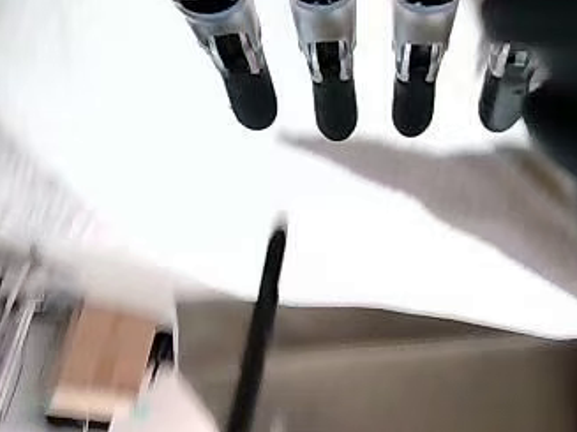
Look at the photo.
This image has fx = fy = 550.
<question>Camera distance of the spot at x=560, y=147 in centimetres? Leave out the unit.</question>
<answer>7.0</answer>
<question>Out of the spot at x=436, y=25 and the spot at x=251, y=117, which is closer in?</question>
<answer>spot at x=436, y=25</answer>
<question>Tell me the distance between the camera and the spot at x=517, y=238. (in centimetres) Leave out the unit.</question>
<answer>28.3</answer>
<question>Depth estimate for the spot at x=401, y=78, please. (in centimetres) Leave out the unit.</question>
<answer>18.1</answer>
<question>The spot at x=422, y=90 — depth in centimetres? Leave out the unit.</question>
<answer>18.3</answer>
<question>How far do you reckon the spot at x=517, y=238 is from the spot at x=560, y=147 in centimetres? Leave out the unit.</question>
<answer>23.1</answer>
